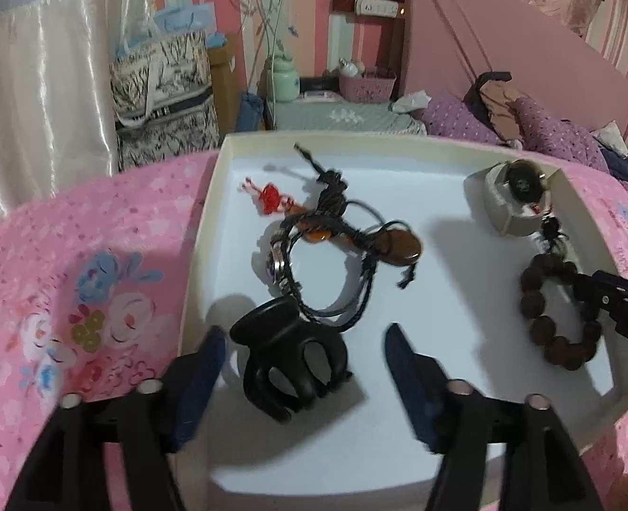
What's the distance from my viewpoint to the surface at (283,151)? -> 20.8 cm
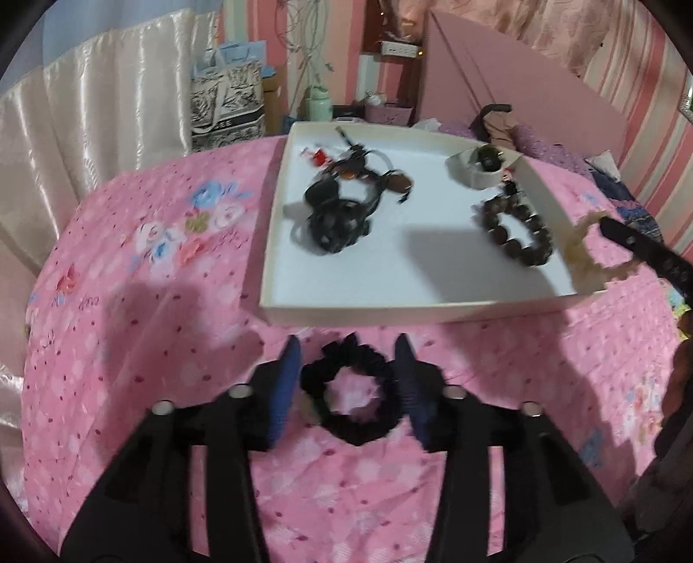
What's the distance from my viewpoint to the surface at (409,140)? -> 30.2 cm
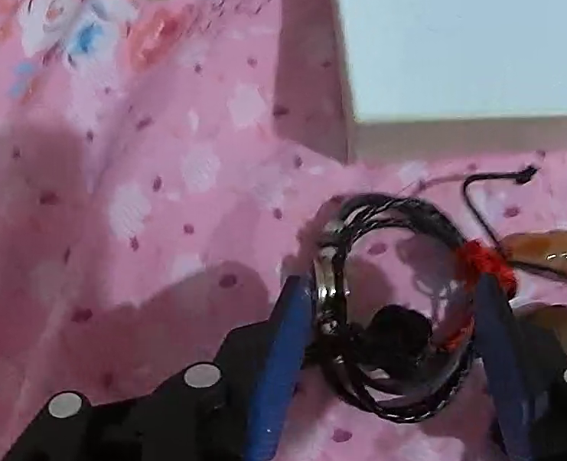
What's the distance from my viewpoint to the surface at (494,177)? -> 16.2 cm
